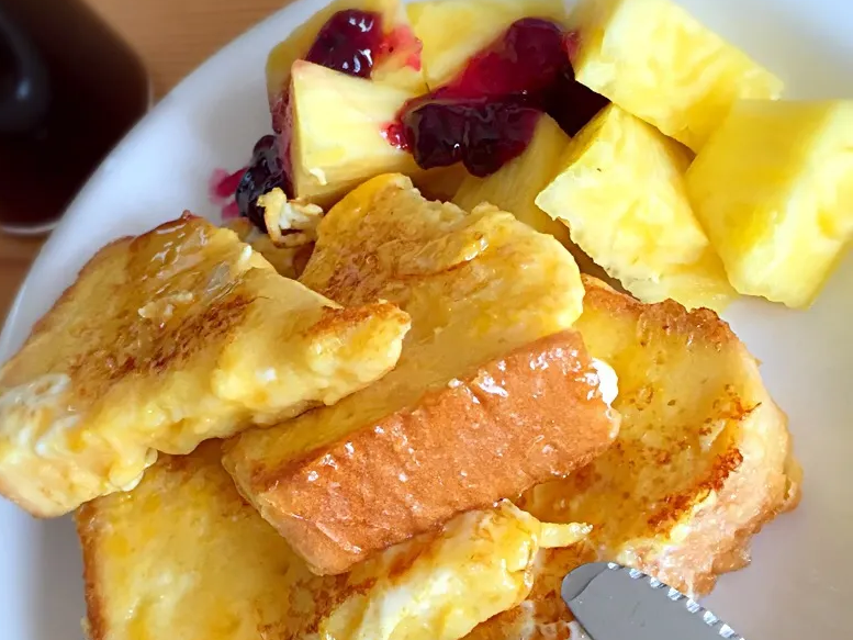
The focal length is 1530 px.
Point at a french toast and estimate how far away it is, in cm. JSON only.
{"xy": [265, 605], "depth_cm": 30.8}
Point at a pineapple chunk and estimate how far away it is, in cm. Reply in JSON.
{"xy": [660, 58], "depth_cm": 32.1}
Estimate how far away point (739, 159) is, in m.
0.311
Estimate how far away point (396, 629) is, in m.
0.286
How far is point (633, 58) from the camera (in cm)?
31.8
